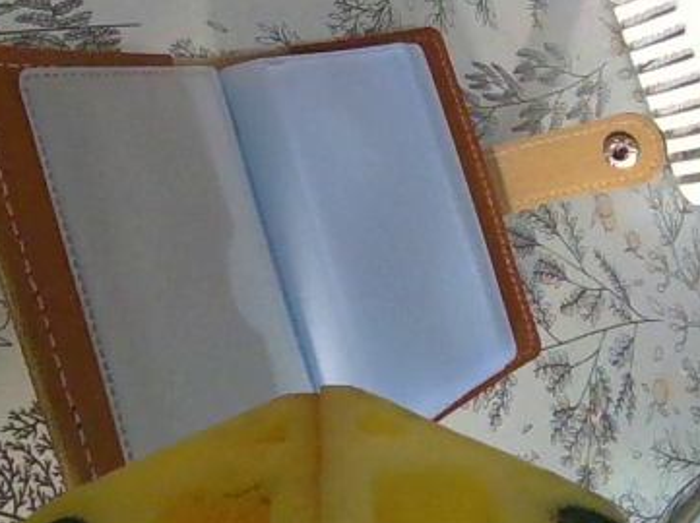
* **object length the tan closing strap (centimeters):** 4.9
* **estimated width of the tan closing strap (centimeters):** 2.0
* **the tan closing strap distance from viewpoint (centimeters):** 22.0
